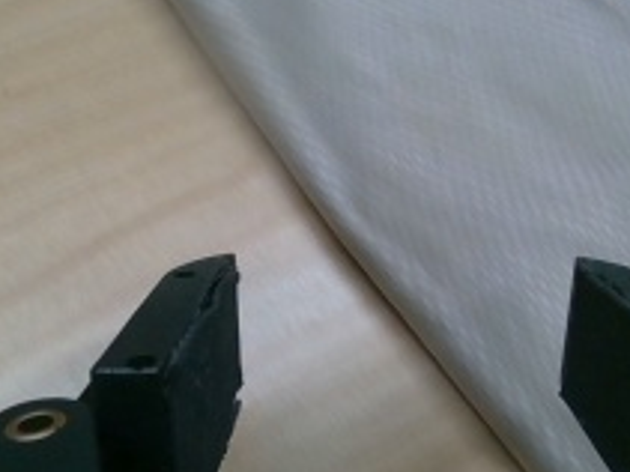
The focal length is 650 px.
Distance from camera: which is greater, the spot at [94, 252] or the spot at [619, 31]? Use a full sentence.
Looking at the spot at [94, 252] and the spot at [619, 31], the one further back is the spot at [619, 31].
What's the distance from my viewpoint to the spot at [461, 195], in cm? Use a full sentence.
Along the camera's viewing axis, the spot at [461, 195] is 15.1 centimetres out.
I'd like the distance from the camera to the spot at [276, 234]. (Unit: cm) Use a full sentence.
The range from the camera to the spot at [276, 234] is 14.1 centimetres.
How far is the spot at [52, 455] from where the picture was taken, in cm? Use a full sentence.
From where the picture was taken, the spot at [52, 455] is about 6.1 centimetres away.
please estimate depth for the spot at [332, 85]
(Unit: cm) Use a full sentence.
The spot at [332, 85] is at a depth of 16.6 centimetres.
how far between the spot at [94, 252] and the spot at [276, 234]
(Unit: cm) Use a full sentence.
Between the spot at [94, 252] and the spot at [276, 234], the distance is 3.8 centimetres.
What distance is there between the spot at [365, 410] and the spot at [461, 195], in cm? Use a full sentence.
In the real scene, the spot at [365, 410] and the spot at [461, 195] are separated by 5.7 centimetres, point to point.
Estimate depth: the spot at [365, 410]. (Unit: cm) Use a full sentence.
The spot at [365, 410] lies at roughly 12.1 centimetres from the camera.
